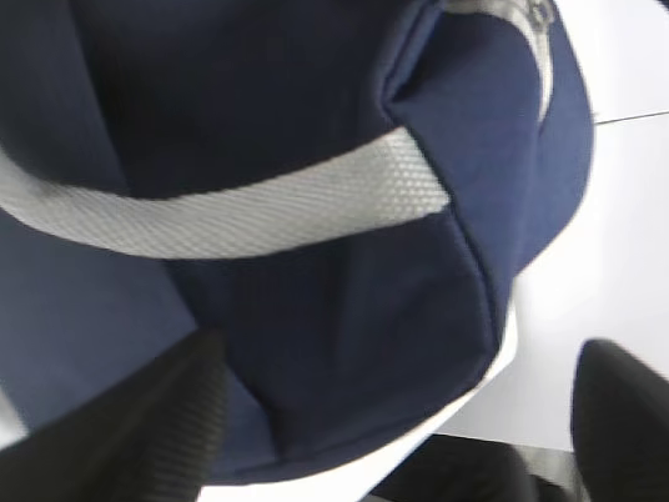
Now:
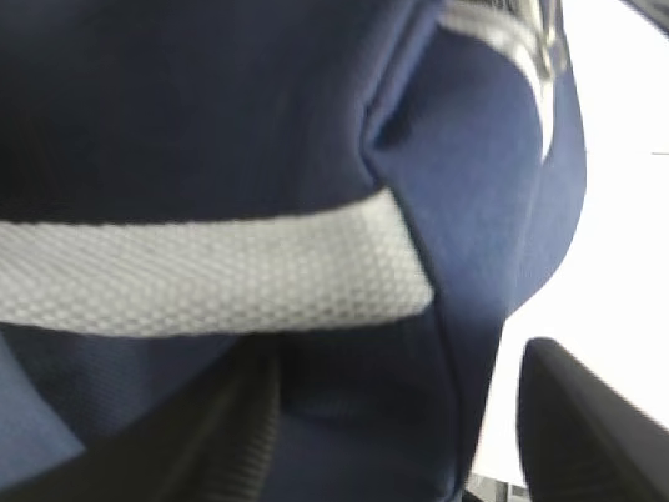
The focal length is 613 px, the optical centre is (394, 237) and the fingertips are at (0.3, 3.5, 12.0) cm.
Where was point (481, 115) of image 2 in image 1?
[483, 67]
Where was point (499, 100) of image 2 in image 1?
[499, 53]
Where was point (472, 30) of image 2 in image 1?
[474, 7]
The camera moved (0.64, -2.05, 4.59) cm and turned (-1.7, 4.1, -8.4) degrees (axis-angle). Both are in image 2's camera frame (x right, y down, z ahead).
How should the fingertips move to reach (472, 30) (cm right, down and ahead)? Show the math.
Match in image 1: (474, 7)
Lens distortion: too large to triangulate
Estimated depth ≈ 10.4 cm
Right of the camera = (x - centre x) · depth / focal length = (472 - 394) · 10.4 / 613 = 1.3 cm
Down from the camera = (y - centre y) · depth / focal length = (30 - 237) · 10.4 / 613 = -3.5 cm
From the fingertips = (right, down, depth) - fingertips = (1.3, -3.5, 10.4) - (0.3, 3.5, 12.0) = (1.0, -7.0, -1.6) cm
Would the fingertips close on that exact spot? no
